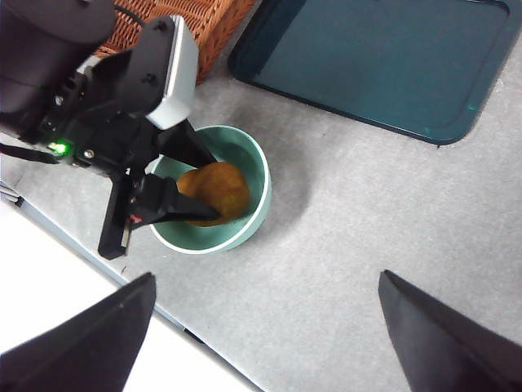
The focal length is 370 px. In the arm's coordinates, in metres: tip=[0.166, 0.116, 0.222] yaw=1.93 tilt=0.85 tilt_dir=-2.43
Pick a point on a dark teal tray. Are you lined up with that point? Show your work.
Dark teal tray: pixel (384, 58)
Spot straight below the gripper: (356, 328)
Error right in the picture ≈ 0.050 m
Error up in the picture ≈ 0.250 m
Picture right, in the arm's axes = (cos(yaw), sin(yaw)) = (cos(1.93), sin(1.93)) = (-0.352, 0.936)
Picture up, in the arm's axes = (-sin(yaw), cos(yaw)) = (-0.936, -0.352)
Move = error right × picture right + error up × picture up = 0.050 × (-0.352, 0.936) + 0.250 × (-0.936, -0.352) = (-0.252, -0.041) m
New position = tip + move = (0.166, 0.116) + (-0.252, -0.041) = (-0.086, 0.075) m
Distance to move = √((-0.252)² + (-0.041)²) = 0.255 m
Lined up (within 0.02 m)? 0.255 ≥ 0.02, so no
